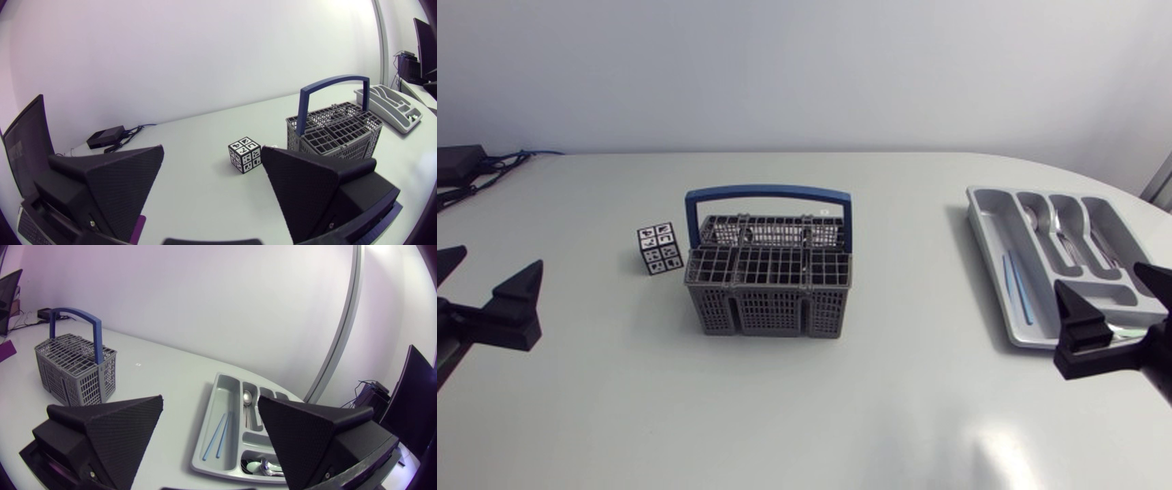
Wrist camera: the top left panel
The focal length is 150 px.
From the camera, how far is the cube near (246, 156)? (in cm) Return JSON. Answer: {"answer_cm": 34.4}
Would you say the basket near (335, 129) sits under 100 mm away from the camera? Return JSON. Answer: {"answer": false}
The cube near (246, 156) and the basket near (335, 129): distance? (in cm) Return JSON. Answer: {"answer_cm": 20.9}
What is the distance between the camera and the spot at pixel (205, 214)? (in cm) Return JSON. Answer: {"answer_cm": 27.2}
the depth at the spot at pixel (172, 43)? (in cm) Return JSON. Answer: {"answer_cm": 66.1}
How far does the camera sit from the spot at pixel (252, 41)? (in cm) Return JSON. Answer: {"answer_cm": 66.8}
